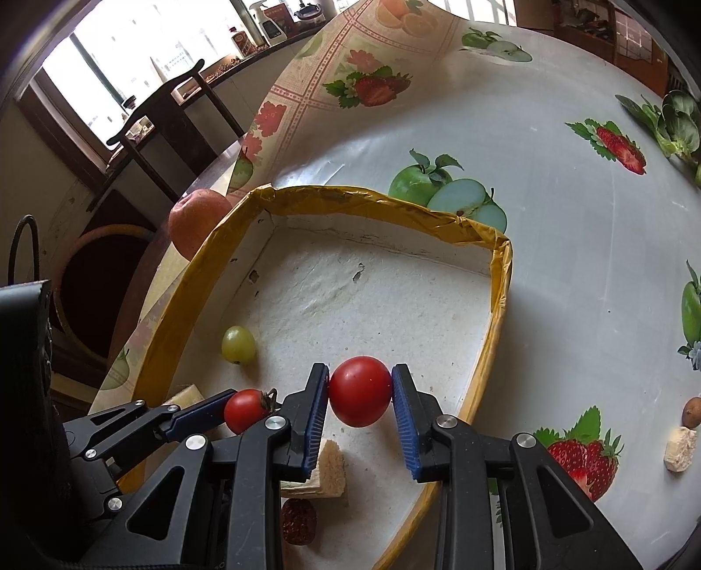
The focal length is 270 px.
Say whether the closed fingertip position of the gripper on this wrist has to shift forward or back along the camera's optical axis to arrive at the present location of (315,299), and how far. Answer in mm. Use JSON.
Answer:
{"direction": "forward", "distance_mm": 50}

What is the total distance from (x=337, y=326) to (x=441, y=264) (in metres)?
0.08

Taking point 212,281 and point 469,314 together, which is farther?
point 212,281

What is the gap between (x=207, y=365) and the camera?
18.3 cm

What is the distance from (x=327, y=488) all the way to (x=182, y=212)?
24.3 centimetres

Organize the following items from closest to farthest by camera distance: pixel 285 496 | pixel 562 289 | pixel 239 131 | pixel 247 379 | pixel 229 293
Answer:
pixel 285 496
pixel 562 289
pixel 247 379
pixel 229 293
pixel 239 131

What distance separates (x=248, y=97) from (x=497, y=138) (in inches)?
43.15

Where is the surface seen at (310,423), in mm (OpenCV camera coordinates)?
(-15, 40, 82)

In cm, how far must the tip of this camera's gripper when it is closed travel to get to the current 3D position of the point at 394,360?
2.7

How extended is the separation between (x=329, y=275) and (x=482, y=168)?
0.14m

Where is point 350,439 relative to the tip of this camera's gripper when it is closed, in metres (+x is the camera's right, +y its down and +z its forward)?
(-0.005, 0.039, 0.005)

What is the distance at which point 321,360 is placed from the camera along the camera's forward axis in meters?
0.16

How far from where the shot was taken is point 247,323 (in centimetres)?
18.8

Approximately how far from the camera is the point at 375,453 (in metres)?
0.13

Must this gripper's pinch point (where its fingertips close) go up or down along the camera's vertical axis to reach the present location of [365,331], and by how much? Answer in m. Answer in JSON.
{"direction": "up", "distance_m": 0.019}

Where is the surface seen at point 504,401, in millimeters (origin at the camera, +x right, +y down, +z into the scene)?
(78, 53, 121)

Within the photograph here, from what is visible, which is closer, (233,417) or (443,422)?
(443,422)

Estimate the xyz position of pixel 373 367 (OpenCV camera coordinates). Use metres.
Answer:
(0.007, 0.028, 0.114)

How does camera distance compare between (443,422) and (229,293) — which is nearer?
(443,422)

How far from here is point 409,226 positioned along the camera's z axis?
0.505 feet

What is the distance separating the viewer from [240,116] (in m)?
0.84

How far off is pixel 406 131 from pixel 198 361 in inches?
10.27

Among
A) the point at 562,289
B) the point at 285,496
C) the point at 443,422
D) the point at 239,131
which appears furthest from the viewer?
the point at 239,131

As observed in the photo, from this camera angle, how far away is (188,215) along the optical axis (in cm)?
19.9

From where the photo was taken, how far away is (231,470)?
6.4 centimetres

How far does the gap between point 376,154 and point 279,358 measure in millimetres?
181

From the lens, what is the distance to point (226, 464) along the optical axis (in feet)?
0.21
